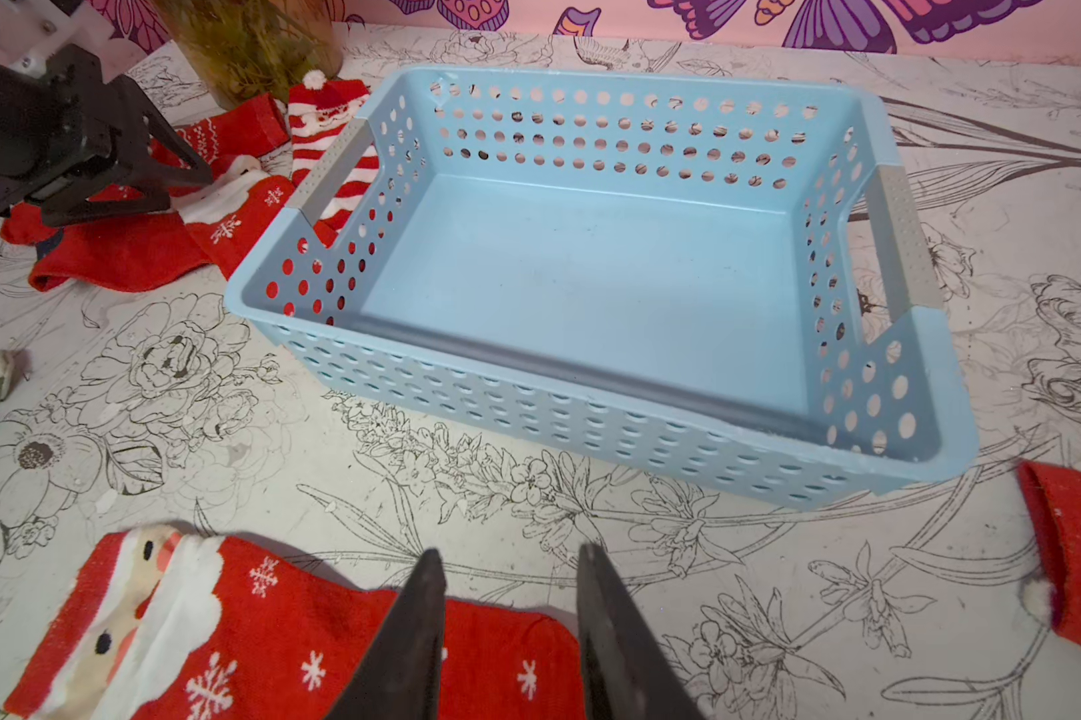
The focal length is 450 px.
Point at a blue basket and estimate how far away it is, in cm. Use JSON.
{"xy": [581, 281], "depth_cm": 29.6}
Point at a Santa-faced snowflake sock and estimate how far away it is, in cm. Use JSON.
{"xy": [243, 643], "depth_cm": 19.6}
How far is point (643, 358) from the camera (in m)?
0.261
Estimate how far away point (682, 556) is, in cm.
20.6
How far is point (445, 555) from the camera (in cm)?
21.7
